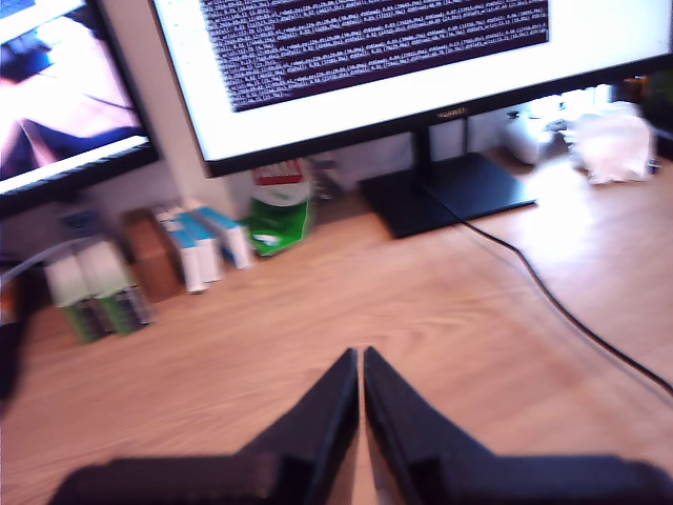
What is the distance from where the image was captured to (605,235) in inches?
19.18

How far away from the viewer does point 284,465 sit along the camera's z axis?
0.06 m

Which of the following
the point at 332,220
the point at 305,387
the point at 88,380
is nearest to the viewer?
the point at 305,387

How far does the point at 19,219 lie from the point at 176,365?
0.30m

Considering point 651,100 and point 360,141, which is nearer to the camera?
point 360,141

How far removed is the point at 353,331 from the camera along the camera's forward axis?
42.2 centimetres

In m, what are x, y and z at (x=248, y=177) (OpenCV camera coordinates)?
(-0.138, -0.117, 0.657)

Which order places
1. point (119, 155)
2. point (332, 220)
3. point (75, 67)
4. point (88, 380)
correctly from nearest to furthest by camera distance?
point (88, 380)
point (75, 67)
point (119, 155)
point (332, 220)

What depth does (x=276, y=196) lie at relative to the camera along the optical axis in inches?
24.55

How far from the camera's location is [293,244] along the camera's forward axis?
22.88 inches

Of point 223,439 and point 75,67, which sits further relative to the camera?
point 75,67

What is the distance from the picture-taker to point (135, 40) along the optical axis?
1.745ft

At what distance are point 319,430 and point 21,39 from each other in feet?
1.66

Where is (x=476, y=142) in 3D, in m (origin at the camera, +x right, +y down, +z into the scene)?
(0.194, -0.180, 0.719)

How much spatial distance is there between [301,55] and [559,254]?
12.75 inches

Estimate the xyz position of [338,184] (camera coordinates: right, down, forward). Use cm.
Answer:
(-1.5, -11.2, 68.7)

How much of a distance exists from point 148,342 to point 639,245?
1.581 ft

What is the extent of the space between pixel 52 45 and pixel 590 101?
26.83 inches

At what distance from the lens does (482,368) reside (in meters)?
0.36

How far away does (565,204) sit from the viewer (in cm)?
55.2

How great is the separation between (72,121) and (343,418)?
500 millimetres

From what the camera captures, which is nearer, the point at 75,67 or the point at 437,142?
the point at 75,67

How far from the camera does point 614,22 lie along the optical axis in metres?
0.52
